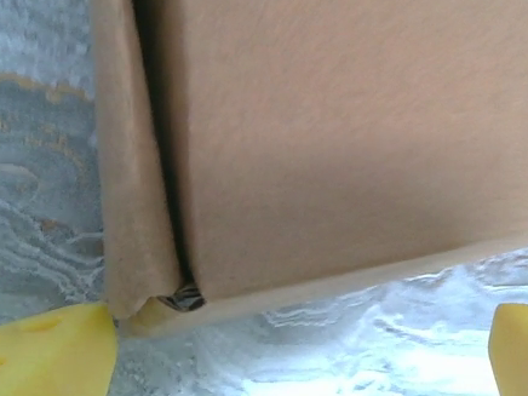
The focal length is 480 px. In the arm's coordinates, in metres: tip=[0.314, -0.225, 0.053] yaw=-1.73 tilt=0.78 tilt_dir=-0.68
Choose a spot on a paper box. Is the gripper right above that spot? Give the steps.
Paper box: pixel (411, 79)
Where the gripper would land: (240, 310)
Gap right in the picture: about 0.016 m
Gap up in the picture: about 0.049 m
Picture right, in the arm's axes = (cos(yaw), sin(yaw)) = (cos(-1.73), sin(-1.73)) = (-0.159, -0.987)
Picture up, in the arm's axes = (-sin(yaw), cos(yaw)) = (0.987, -0.159)
Move = gap right * picture right + gap up * picture up = 0.016 * (-0.159, -0.987) + 0.049 * (0.987, -0.159) = (0.046, -0.024) m
Goal = tip + move = (0.314, -0.225) + (0.046, -0.024) = (0.360, -0.249) m
Length of the move = sqrt(0.046^2 + (-0.024)^2) = 0.052 m
Lined up (within 0.02 m)? 0.052 >= 0.02, so no
